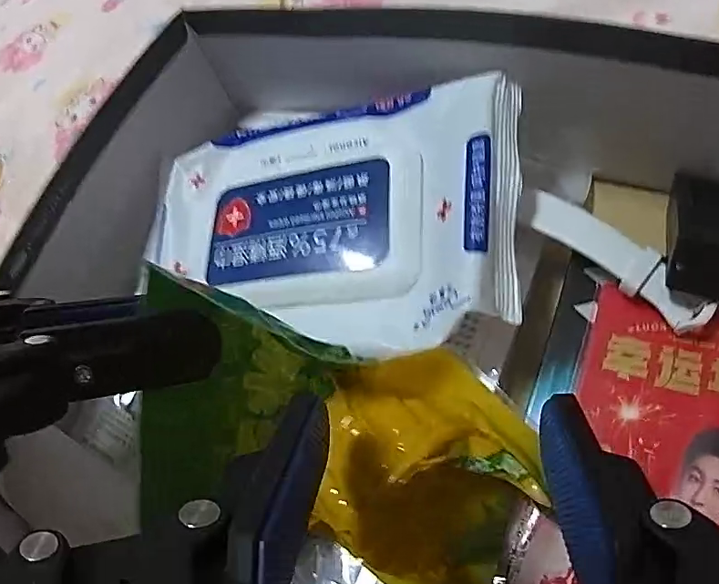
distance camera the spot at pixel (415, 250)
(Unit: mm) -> Close to 183 mm.
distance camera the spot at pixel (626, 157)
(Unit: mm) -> Close to 202 mm.
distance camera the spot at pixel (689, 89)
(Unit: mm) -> Close to 159 mm.
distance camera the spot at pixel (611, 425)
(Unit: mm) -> Close to 160 mm.
